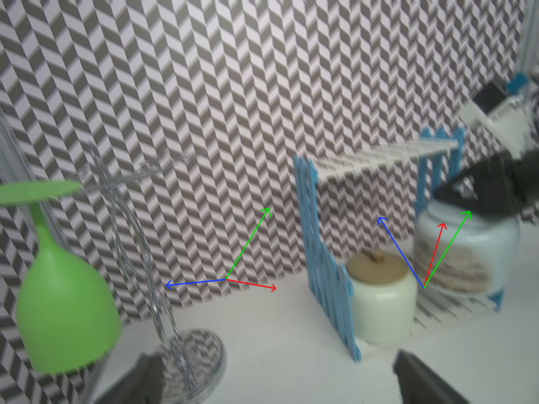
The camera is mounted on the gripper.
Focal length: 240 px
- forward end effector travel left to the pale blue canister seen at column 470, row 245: 21.1 centimetres
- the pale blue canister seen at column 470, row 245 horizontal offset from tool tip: right: 26.8 centimetres
